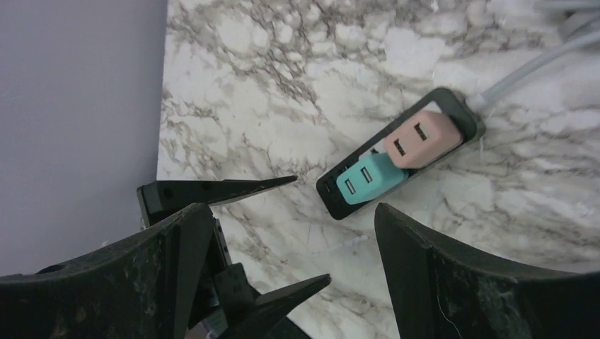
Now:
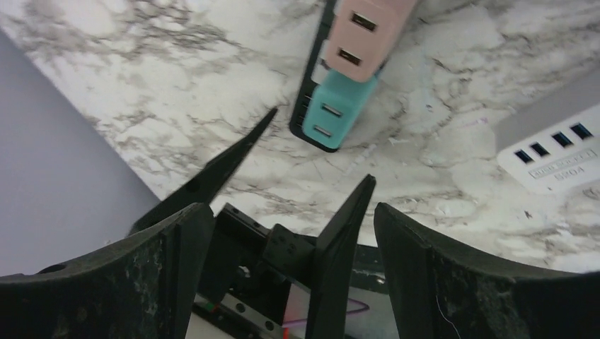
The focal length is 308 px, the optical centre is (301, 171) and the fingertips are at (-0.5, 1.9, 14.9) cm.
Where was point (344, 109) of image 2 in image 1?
[375, 178]
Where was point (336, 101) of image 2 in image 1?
[373, 171]
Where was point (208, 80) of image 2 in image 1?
[279, 119]
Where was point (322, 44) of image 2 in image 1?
[379, 140]
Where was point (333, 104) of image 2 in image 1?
[370, 171]
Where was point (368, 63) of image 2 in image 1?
[410, 157]
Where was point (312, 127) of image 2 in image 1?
[344, 180]
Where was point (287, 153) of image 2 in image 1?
[295, 206]
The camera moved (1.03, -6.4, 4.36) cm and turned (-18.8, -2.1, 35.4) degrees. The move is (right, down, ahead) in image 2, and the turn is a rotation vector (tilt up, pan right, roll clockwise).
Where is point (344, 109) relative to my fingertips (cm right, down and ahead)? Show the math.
Same point in image 1: (375, 178)
Lens distortion: small
With the camera's turn undone = (375, 178) rotated by (18.8, 2.1, -35.4) degrees = (350, 27)
Shift in y = 27 - 109 = -82 px
Pixels from centre = 27 - 171 = -144 px
Depth = (focal length * move down - pixels from centre * move ahead) / shift = (308 * (-6.4) - (-144) * 4.36) / (-82) = (-1971.2 - (-627.84)) / (-82) = -1343.36 / (-82) = 16.4 cm
Right of the camera = (x - centre x) * depth / focal length = (344 - 301) * 16.4 / 308 = 2.3 cm
Down from the camera = (y - centre y) * depth / focal length = (109 - 171) * 16.4 / 308 = -3.3 cm
Offset = (right, down, depth) - fingertips = (2.3, -3.3, 16.4) - (-0.5, 1.9, 14.9) = (2.8, -5.2, 1.5) cm
Between the fingers? no
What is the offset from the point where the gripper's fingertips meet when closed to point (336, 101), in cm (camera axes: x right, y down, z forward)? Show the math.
Same point in image 1: (373, 171)
Lens distortion: small
With the camera's turn undone = (373, 171) rotated by (18.8, 2.1, -35.4) degrees = (344, 22)
Shift in y = 22 - 101 = -79 px
Pixels from centre = 22 - 171 = -149 px
Depth = (focal length * move down - pixels from centre * move ahead) / shift = (308 * (-6.4) - (-149) * 4.36) / (-79) = (-1971.2 - (-649.64)) / (-79) = -1321.56 / (-79) = 16.7 cm
Right of the camera = (x - centre x) * depth / focal length = (336 - 301) * 16.7 / 308 = 1.9 cm
Down from the camera = (y - centre y) * depth / focal length = (101 - 171) * 16.7 / 308 = -3.8 cm
Offset = (right, down, depth) - fingertips = (1.9, -3.8, 16.7) - (-0.5, 1.9, 14.9) = (2.4, -5.7, 1.8) cm
Between the fingers? no
